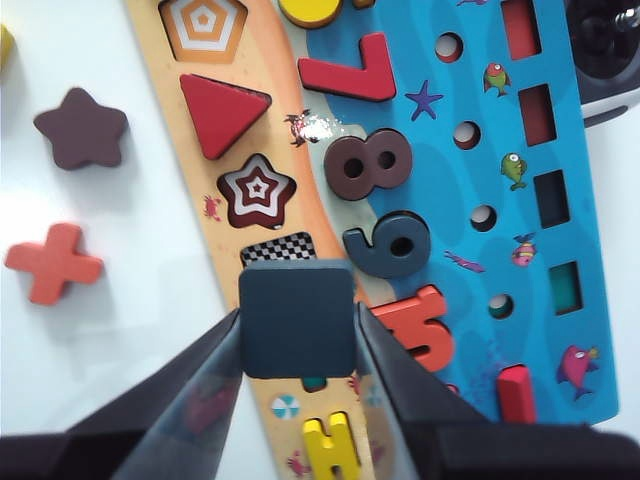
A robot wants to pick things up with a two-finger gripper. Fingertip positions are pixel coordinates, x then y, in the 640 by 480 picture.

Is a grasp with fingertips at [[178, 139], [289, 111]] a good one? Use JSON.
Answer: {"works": true}

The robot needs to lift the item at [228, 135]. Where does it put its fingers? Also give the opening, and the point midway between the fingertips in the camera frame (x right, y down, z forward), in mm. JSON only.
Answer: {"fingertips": [[190, 176], [257, 62]], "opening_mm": 56, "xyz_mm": [-44, -51, 196]}

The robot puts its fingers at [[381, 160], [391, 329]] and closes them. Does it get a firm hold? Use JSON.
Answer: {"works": false, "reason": "blocked"}

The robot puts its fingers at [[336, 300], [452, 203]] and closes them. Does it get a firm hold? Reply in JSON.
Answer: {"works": true}

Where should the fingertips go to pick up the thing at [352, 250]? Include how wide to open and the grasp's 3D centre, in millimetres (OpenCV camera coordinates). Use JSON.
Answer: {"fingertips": [[302, 266], [470, 228]], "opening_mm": 80, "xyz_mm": [28, 4, 211]}

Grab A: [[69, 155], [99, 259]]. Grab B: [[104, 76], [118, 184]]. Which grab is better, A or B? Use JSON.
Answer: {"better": "B", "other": "finger_hits_object"}

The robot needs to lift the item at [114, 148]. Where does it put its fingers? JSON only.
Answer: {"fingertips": [[48, 190], [122, 81]]}

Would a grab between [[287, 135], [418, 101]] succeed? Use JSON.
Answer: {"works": false, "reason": "slips"}

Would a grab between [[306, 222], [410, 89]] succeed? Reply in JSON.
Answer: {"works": false, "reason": "blocked"}

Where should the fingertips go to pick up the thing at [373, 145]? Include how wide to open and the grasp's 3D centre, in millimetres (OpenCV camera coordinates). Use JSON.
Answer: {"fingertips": [[283, 179], [449, 147]], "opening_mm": 76, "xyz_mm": [18, -34, 203]}

